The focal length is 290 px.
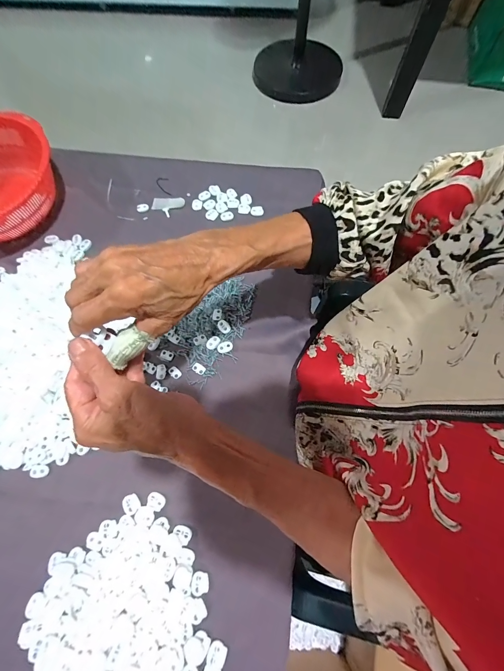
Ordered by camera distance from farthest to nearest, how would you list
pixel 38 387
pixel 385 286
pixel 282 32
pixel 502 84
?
1. pixel 282 32
2. pixel 502 84
3. pixel 38 387
4. pixel 385 286

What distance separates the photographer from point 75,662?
296 mm

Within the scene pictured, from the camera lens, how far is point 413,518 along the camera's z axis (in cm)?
21.8

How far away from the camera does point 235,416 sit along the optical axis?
405mm

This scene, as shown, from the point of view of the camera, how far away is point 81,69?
61.16 inches

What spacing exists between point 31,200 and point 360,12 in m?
1.80

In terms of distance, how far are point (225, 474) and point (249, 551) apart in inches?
7.91

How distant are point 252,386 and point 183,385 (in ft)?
0.32

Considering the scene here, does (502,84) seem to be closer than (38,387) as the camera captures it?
No

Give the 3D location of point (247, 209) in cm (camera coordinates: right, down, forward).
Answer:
(-0.8, -22.1, 51.8)

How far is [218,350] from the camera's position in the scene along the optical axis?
1.393 feet

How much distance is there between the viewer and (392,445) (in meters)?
0.28

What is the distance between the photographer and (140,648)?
0.987 ft

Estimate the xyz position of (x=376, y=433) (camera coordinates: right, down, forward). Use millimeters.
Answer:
(130, 102, 306)

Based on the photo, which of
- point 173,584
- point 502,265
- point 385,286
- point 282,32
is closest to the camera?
point 502,265

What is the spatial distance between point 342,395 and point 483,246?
194 millimetres

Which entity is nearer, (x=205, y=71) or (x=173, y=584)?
(x=173, y=584)

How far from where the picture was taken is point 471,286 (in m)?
0.24

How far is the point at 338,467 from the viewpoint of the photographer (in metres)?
0.30

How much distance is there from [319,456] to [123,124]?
226.7 cm

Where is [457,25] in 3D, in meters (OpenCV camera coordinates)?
(0.916, -1.383, 1.315)

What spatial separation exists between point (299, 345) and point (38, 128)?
534 mm

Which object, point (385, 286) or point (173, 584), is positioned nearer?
point (385, 286)
